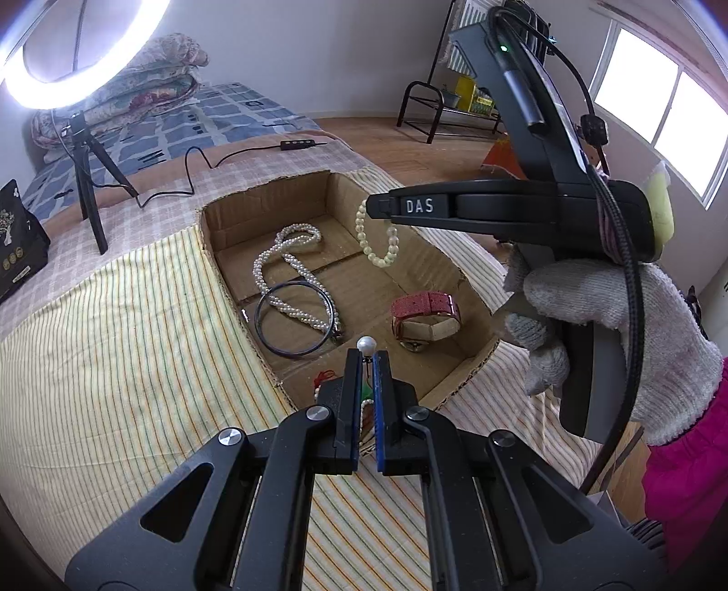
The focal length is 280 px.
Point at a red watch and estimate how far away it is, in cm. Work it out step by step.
Position in the image: (415, 335)
Endpoints: (393, 331), (455, 303)
Span in pixels = √((455 - 393)² + (331 - 303)²) = 68 px
True span ≈ 5.6 cm
Distance = focal length · true span / span in pixels = 280 · 5.6 / 68 = 23.1 cm
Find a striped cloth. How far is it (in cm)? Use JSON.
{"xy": [130, 370], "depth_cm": 17.5}
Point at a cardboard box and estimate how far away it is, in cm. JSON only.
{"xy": [241, 224], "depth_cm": 27.7}
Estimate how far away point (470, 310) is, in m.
0.232
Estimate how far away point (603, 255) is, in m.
0.069
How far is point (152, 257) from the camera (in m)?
0.253
